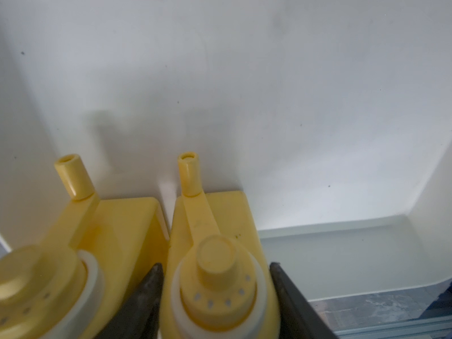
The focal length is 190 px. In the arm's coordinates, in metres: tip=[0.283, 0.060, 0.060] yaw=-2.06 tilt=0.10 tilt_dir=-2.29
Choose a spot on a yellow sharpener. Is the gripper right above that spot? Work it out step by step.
Yellow sharpener: at (58, 287)
Where the gripper would land: (211, 206)
Offset right in the image ≈ -0.052 m
Offset up in the image ≈ 0.029 m (measured in the arm's xy plane; from this camera angle, the point appears below the landing spot)
Image right, in the arm's axes = (cos(yaw), sin(yaw)) = (cos(-2.06), sin(-2.06)) = (-0.470, -0.883)
Image up, in the arm's axes = (-sin(yaw), cos(yaw)) = (0.883, -0.470)
Move = offset right × image right + offset up × image up = -0.052 × (-0.470, -0.883) + 0.029 × (0.883, -0.470) = (0.050, 0.032) m
New position = tip + move = (0.283, 0.060) + (0.050, 0.032) = (0.333, 0.092) m
Length of the move = √(0.050² + 0.032²) = 0.059 m
Lined up (within 0.02 m)? 0.059 ≥ 0.02, so no
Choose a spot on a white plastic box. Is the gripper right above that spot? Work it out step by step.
White plastic box: at (329, 101)
Where the gripper would land: (211, 206)
Offset right in the image ≈ 0.068 m
Offset up in the image ≈ 0.069 m
Image right, in the arm's axes = (cos(yaw), sin(yaw)) = (cos(-2.06), sin(-2.06)) = (-0.470, -0.883)
Image up, in the arm's axes = (-sin(yaw), cos(yaw)) = (0.883, -0.470)
Move = offset right × image right + offset up × image up = 0.068 × (-0.470, -0.883) + 0.069 × (0.883, -0.470) = (0.029, -0.092) m
New position = tip + move = (0.283, 0.060) + (0.029, -0.092) = (0.312, -0.032) m
Length of the move = √(0.029² + (-0.092)²) = 0.096 m
Lined up (within 0.02 m)? 0.096 ≥ 0.02, so no
